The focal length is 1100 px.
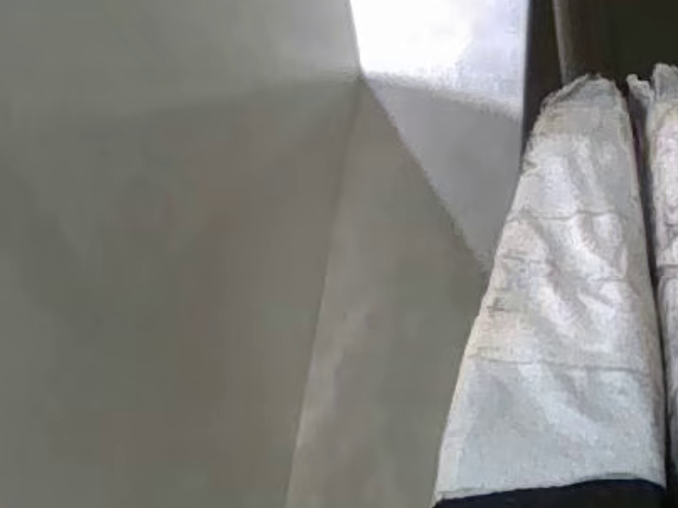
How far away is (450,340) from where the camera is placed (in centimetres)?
92.8

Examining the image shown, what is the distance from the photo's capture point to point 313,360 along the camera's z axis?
94.0 centimetres

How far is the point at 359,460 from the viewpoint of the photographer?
2.913ft

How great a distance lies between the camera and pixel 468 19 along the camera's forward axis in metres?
1.16

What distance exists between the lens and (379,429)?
2.953 ft

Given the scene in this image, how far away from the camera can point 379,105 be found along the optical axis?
43.32 inches

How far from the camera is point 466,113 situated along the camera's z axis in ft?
3.54
